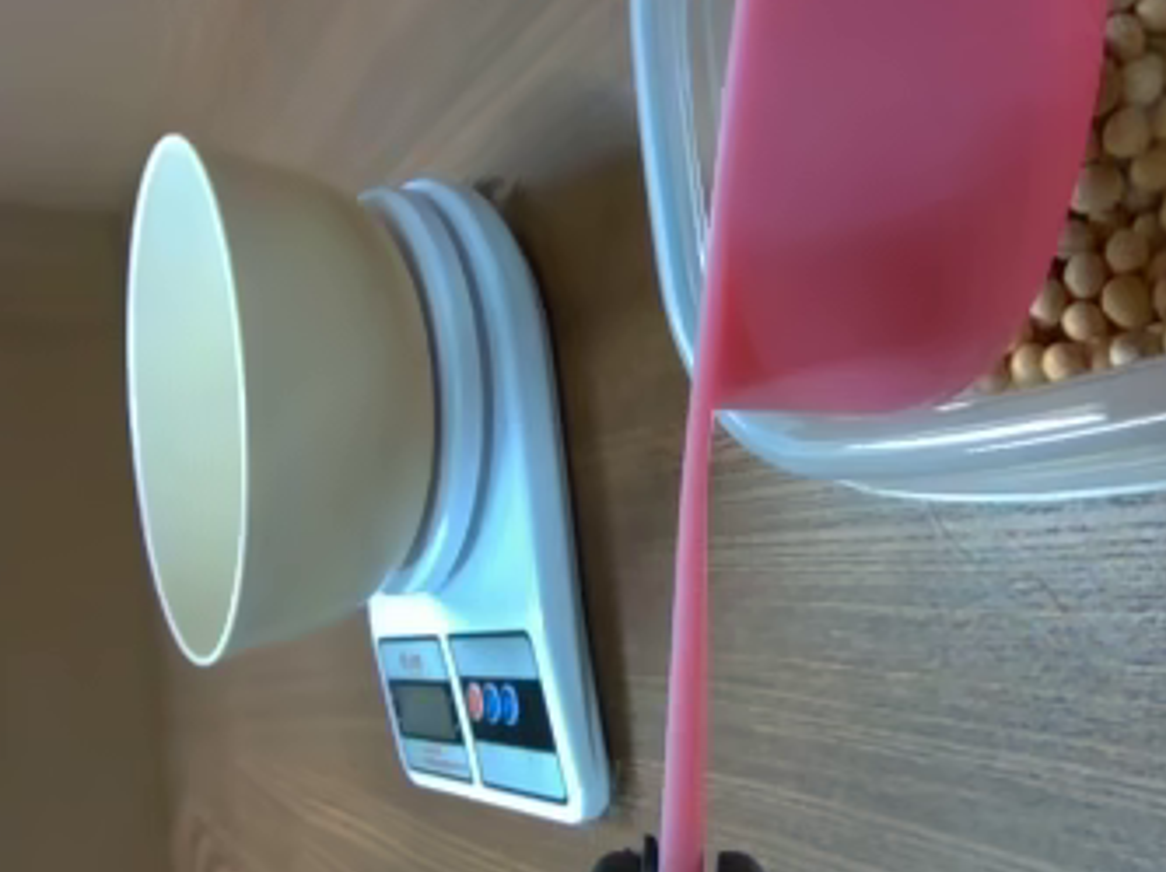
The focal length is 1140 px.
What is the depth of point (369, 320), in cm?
32.5
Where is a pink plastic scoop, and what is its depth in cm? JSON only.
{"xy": [859, 320], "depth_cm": 11.7}
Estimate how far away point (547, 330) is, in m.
0.367
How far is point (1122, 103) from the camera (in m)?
0.153
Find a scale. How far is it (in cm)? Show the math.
Location: (470, 614)
Edge pixels: (417, 180), (504, 808)
Size in the image = √((504 − 417)² + (808 − 180)²) = 634 px
Actual size ≈ 21.3 cm
Distance from the camera = focal length × actual size / size in the image = 1140 × 21.3 / 634 = 38.3 cm
